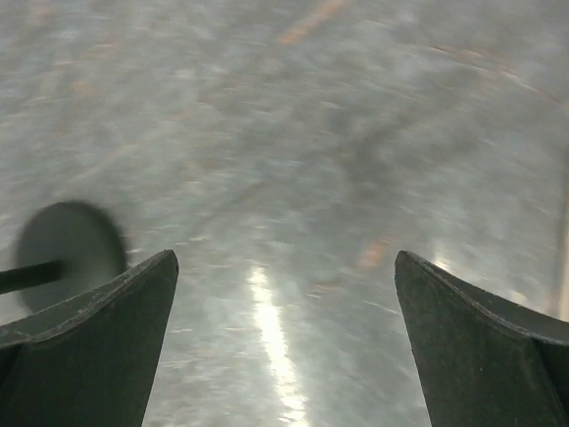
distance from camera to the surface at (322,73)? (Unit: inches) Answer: 10.9 inches
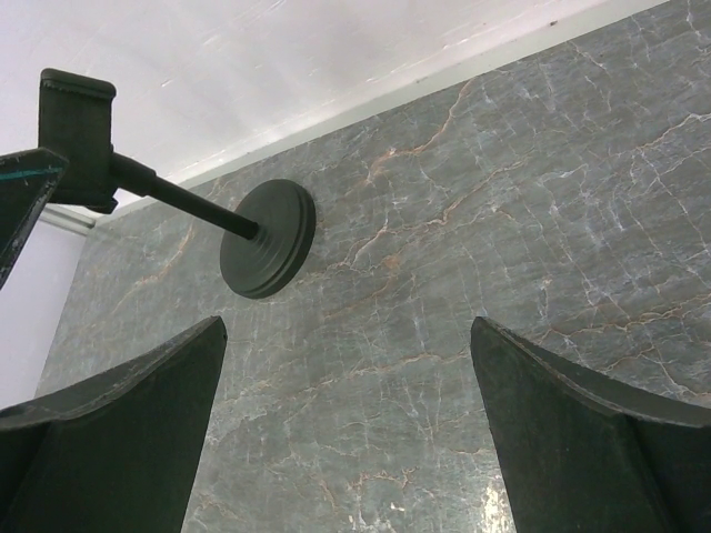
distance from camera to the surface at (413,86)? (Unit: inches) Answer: 14.3 inches
